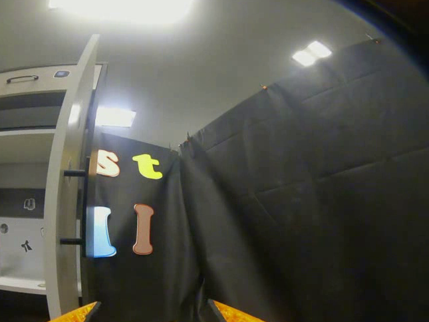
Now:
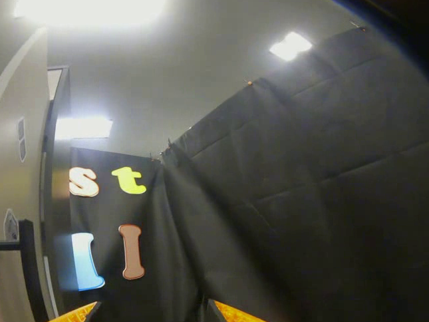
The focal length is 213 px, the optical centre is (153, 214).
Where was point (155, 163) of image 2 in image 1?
[174, 154]
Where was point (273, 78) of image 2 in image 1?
[285, 84]
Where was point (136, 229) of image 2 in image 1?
[149, 210]
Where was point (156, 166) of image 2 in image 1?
[174, 157]
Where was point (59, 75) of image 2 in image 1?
[100, 69]
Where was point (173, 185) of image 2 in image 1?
[188, 175]
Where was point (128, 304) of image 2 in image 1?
[133, 278]
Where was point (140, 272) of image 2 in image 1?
[149, 249]
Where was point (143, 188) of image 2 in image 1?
[159, 174]
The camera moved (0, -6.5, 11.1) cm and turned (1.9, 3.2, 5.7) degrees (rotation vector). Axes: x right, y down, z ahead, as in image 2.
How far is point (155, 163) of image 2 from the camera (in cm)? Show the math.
In image 1: (174, 154)
Lens distortion: too large to triangulate
Depth ≈ 141.4 cm
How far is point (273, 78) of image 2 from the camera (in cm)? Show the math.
In image 1: (285, 84)
Lens distortion: too large to triangulate
Depth ≈ 62.8 cm
